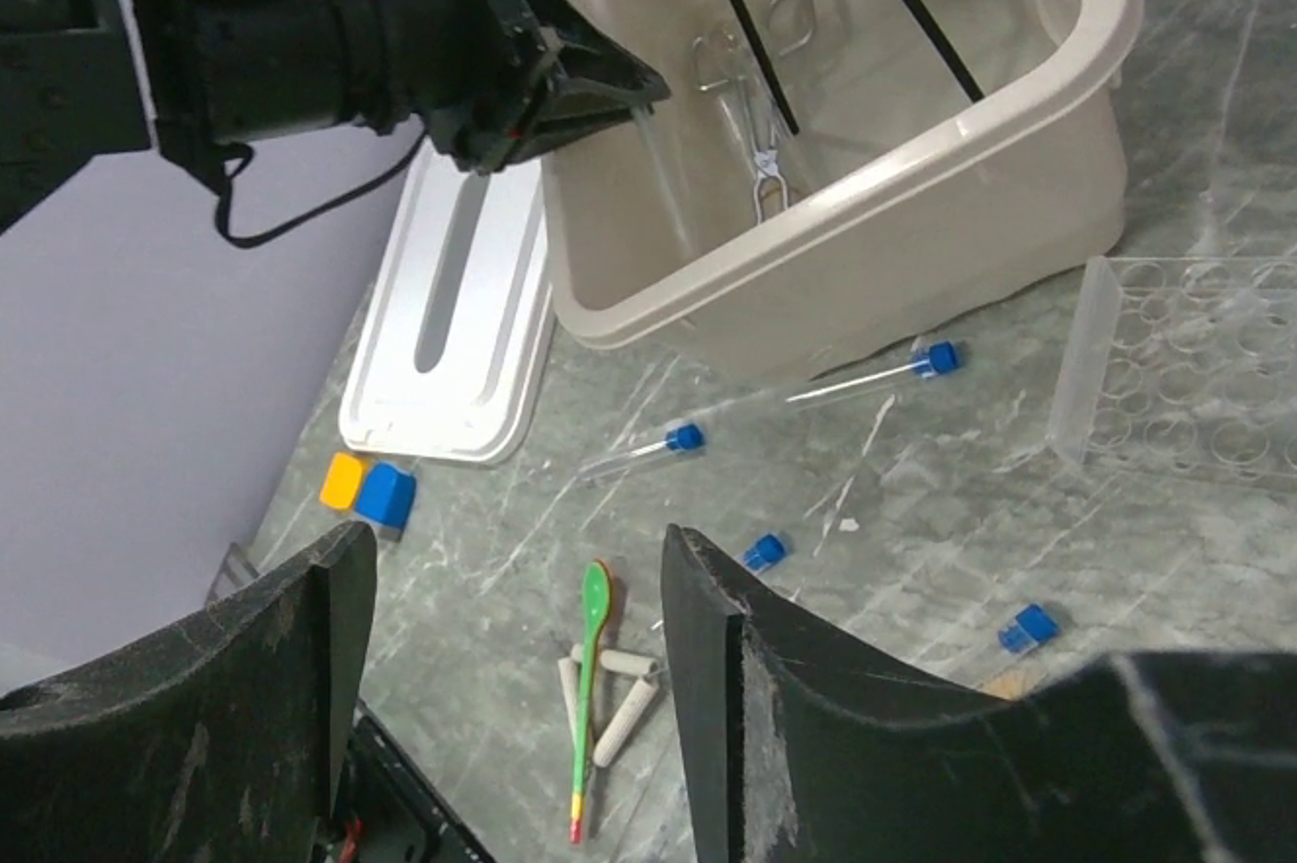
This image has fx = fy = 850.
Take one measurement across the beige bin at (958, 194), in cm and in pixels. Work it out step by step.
Real size: about 22.1 cm
Edges: (545, 176), (1124, 176)
Size in pixels = 1124 - 545 = 579 px
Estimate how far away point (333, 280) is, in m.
0.764
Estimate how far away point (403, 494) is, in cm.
62.0
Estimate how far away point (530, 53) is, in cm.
30.8
